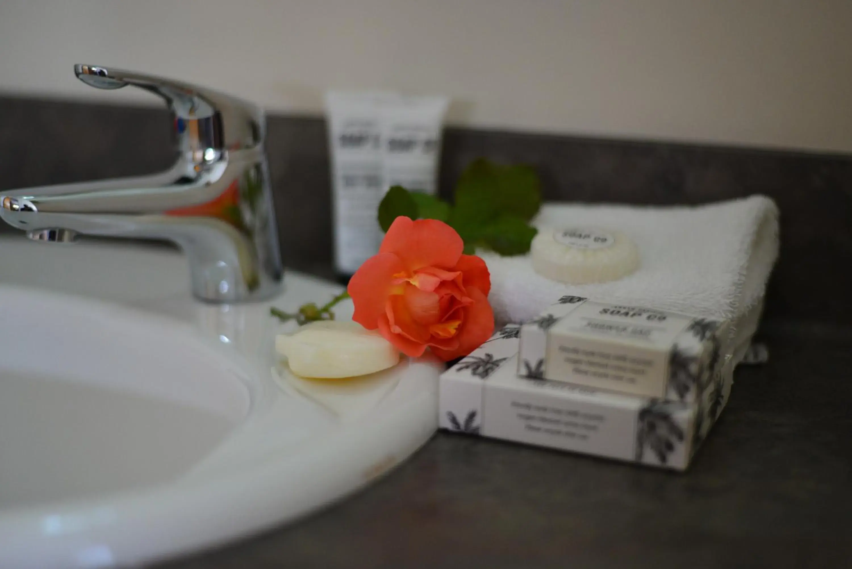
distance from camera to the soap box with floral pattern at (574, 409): 54.8 cm
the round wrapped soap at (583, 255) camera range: 63.5 cm
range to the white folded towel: 67.4 cm
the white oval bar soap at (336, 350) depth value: 59.9 cm
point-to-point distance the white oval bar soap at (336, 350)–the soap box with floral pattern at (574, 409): 12.4 cm
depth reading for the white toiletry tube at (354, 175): 75.9 cm
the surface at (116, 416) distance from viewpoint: 68.8 cm
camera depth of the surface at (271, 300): 73.9 cm
